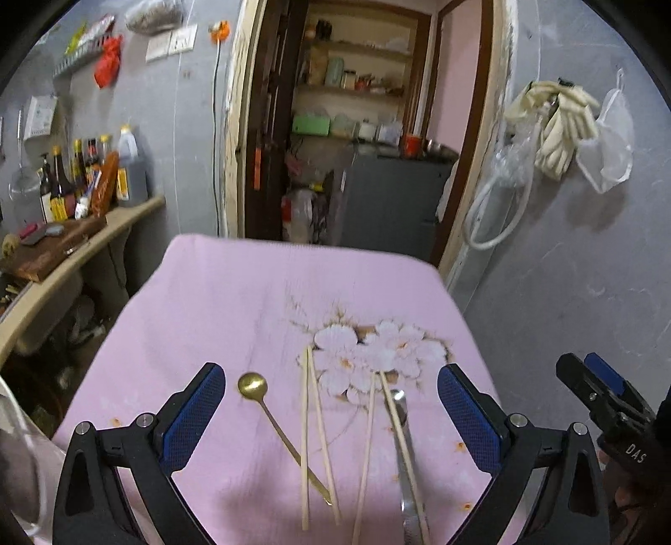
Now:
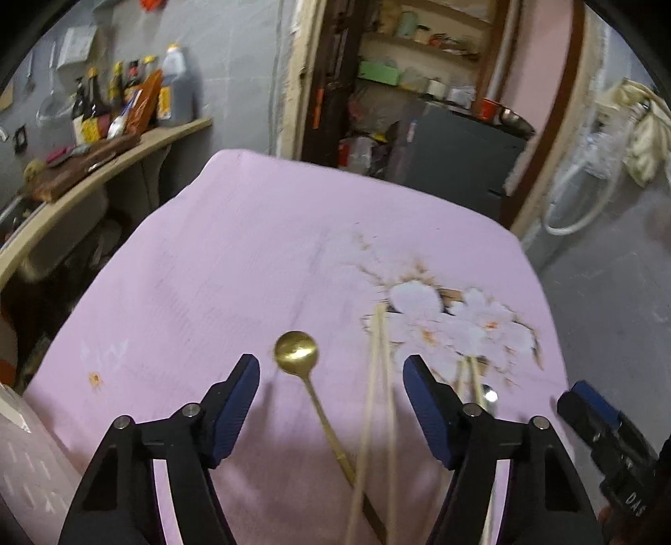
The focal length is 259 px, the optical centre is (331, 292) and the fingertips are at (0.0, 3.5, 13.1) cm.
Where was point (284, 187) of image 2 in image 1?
[231, 266]
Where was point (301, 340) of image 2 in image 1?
[255, 376]
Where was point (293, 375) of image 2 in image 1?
[252, 400]
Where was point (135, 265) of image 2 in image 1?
[131, 338]
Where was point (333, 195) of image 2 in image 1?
[269, 267]
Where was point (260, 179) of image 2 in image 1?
[212, 261]
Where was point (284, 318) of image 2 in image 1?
[241, 366]
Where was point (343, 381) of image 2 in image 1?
[285, 400]
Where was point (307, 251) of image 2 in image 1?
[253, 314]
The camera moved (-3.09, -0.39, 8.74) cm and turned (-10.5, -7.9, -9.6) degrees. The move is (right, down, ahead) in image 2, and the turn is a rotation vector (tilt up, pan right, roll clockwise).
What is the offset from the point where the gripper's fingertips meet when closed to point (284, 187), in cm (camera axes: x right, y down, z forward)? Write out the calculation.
In image 1: (231, 266)
Lens distortion: too large to triangulate
Estimated depth ~ 29.0 cm
Right of the camera ~ -5.7 cm
Down from the camera ~ -12.7 cm
Offset = (right, down, depth) - fingertips = (-5.7, -12.7, 29.0) - (0.0, 3.5, 13.1) = (-5.7, -16.2, 15.9) cm
Between the fingers? no
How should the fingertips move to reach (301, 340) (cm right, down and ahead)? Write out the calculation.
In image 1: (255, 376)
Lens distortion: too large to triangulate
Estimated depth ~ 16.7 cm
Right of the camera = (x - centre x) * depth / focal length = (301 - 331) * 16.7 / 259 = -1.9 cm
Down from the camera = (y - centre y) * depth / focal length = (340 - 292) * 16.7 / 259 = 3.1 cm
Offset = (right, down, depth) - fingertips = (-1.9, 3.1, 16.7) - (0.0, 3.5, 13.1) = (-1.9, -0.4, 3.6) cm
Between the fingers? no
